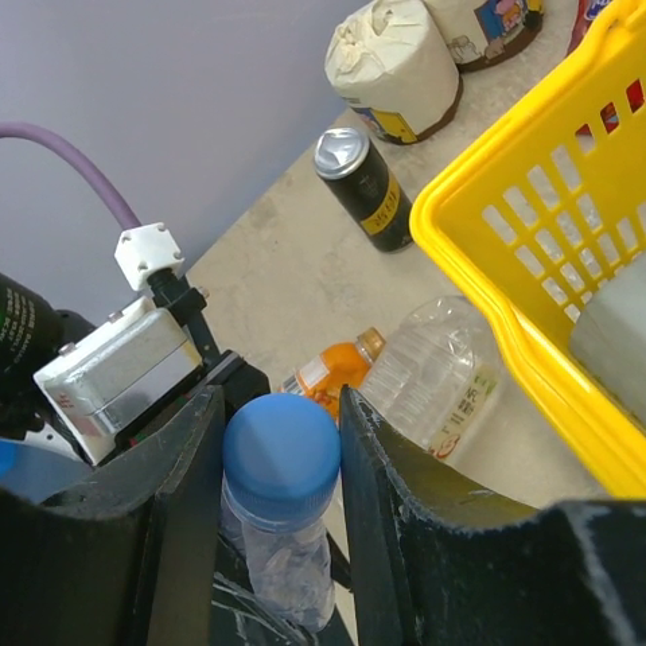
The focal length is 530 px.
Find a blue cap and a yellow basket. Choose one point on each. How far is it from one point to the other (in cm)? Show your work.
Blue cap: pixel (281, 440), depth ≈ 12.8 cm
Yellow basket: pixel (544, 207), depth ≈ 30.7 cm
Offset across the image ≈ 18.0 cm
Depth offset = 30.7 - 12.8 = 17.9 cm
Total distance = √(offset across the image² + depth offset²) = √(18.0² + 17.9²) = 25.4 cm
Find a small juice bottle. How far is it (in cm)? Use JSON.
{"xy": [345, 364], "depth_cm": 50.8}
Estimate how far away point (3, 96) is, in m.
0.558
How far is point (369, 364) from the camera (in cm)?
51.0
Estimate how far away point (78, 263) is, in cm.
73.2
